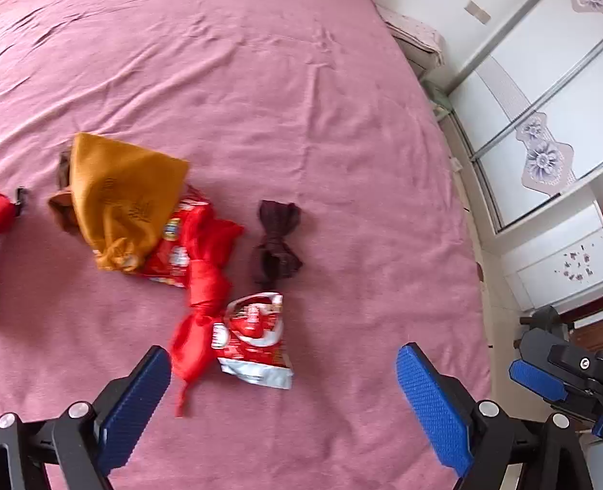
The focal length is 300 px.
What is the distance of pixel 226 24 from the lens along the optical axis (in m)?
0.522

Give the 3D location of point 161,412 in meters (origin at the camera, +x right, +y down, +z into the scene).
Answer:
(-0.122, 0.146, 0.208)

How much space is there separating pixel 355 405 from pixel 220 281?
19.0cm

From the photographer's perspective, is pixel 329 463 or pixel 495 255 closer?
pixel 329 463

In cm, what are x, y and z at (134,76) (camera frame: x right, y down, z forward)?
(-25.7, -27.6, 36.0)

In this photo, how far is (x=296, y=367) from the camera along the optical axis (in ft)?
0.889

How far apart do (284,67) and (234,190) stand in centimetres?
32.2

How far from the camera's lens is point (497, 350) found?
119.3 centimetres

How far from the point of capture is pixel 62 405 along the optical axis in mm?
171

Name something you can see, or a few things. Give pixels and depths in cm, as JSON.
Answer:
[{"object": "pink bed", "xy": [330, 114], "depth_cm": 47.0}, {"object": "dark brown bow", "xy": [277, 242], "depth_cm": 30.6}, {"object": "orange pouch", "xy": [121, 196], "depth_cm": 23.8}, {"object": "red cloth strip", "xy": [205, 292], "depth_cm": 24.5}]

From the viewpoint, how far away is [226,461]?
0.680 feet

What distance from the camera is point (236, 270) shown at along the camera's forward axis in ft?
0.965

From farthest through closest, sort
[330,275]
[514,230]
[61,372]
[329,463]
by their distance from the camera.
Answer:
[514,230] > [330,275] > [329,463] > [61,372]

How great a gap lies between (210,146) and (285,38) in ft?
1.380

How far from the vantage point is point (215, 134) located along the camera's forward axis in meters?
0.364

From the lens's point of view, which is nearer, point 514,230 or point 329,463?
point 329,463

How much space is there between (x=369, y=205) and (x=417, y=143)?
0.831 feet

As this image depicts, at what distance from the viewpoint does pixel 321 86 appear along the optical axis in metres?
0.502
